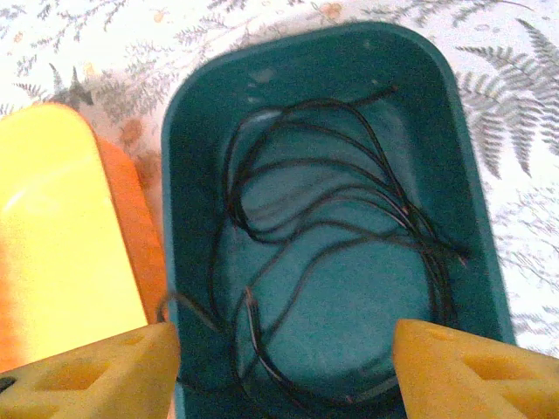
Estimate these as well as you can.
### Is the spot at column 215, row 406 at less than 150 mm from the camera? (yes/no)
No.

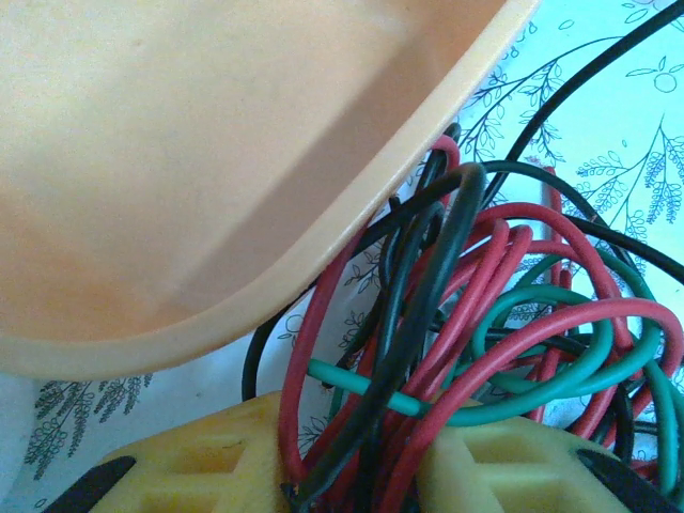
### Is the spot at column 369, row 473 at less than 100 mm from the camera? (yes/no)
Yes.

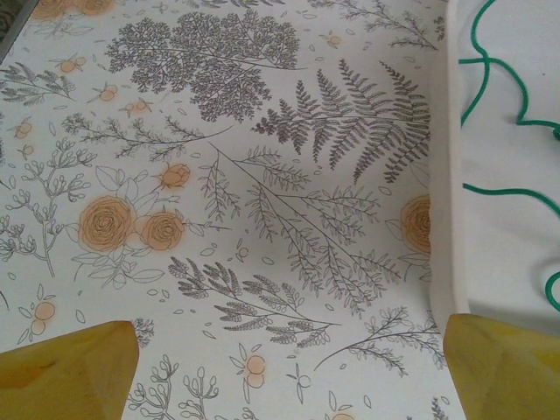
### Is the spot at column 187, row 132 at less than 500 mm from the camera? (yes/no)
Yes.

